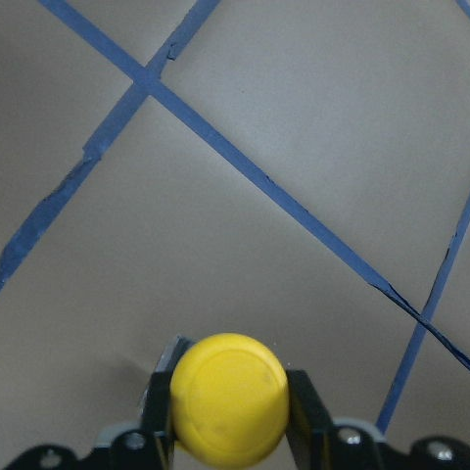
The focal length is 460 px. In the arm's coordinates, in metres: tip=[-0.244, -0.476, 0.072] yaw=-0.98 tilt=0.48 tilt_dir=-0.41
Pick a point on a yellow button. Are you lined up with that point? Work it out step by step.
Yellow button: pixel (229, 382)
Going straight down, the gripper lands at: (227, 398)
Gap right in the image ~ -0.008 m
Gap up in the image ~ 0.009 m
Image right, in the arm's axes = (cos(yaw), sin(yaw)) = (cos(-0.98), sin(-0.98)) = (0.557, -0.830)
Image up, in the arm's axes = (-sin(yaw), cos(yaw)) = (0.830, 0.557)
Move = gap right * image right + gap up * image up = -0.008 * (0.557, -0.830) + 0.009 * (0.830, 0.557) = (0.003, 0.012) m
New position = tip + move = (-0.244, -0.476) + (0.003, 0.012) = (-0.241, -0.464) m
Length of the move = sqrt(0.003**2 + 0.012**2) = 0.012 m
Lined up (within 0.02 m)? 0.012 < 0.02, so yes
